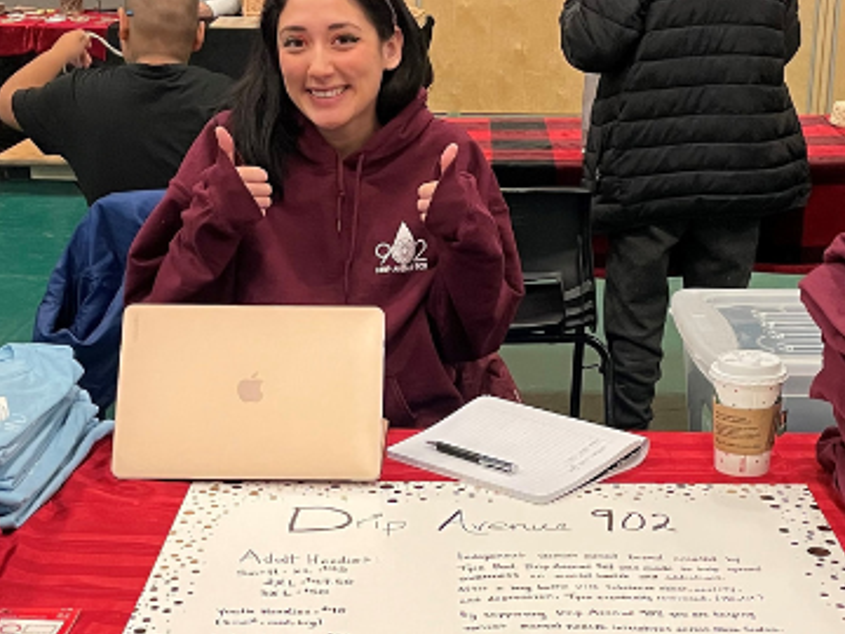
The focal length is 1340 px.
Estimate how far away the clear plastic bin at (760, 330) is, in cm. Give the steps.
Opposite edges: (683, 356), (822, 356)
Real span: about 24.7 cm
Span in pixels = 822 - 683 = 139 px
Distance from the camera = focal length * real span / span in pixels = 1340 * 24.7 / 139 = 238.1 cm
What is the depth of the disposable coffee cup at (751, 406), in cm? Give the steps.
Opposite edges: (747, 349), (747, 478)
Real span: about 14.6 cm
Span in pixels = 478 - 349 = 129 px
Distance from the camera = focal length * real span / span in pixels = 1340 * 14.6 / 129 = 151.7 cm
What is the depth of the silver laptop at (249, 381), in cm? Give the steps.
Opposite edges: (115, 395), (384, 395)
Real span: about 30.2 cm
Span in pixels = 384 - 115 = 269 px
Distance from the camera = focal length * real span / span in pixels = 1340 * 30.2 / 269 = 150.4 cm
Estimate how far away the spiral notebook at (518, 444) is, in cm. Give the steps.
Opposite edges: (388, 456), (646, 440)
Real span: about 30.4 cm
Span in pixels = sqrt((646 - 388)^2 + (456 - 440)^2) = 258 px
Distance from the camera = focal length * real span / span in pixels = 1340 * 30.4 / 258 = 157.9 cm
